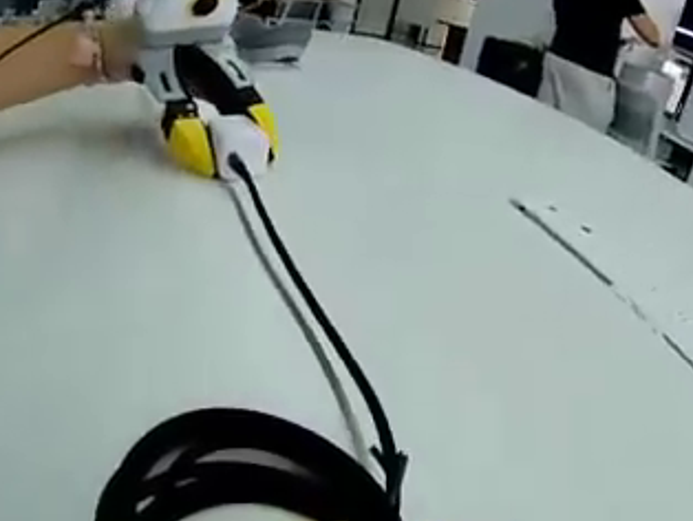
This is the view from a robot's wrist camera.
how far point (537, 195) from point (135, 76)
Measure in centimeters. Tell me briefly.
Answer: About 36.5 centimeters apart.
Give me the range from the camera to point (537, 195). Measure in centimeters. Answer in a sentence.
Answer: The depth is 41.3 centimeters.
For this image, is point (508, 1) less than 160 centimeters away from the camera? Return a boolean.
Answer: False
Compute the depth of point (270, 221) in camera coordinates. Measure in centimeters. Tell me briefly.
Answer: Roughly 26.5 centimeters from the viewpoint.
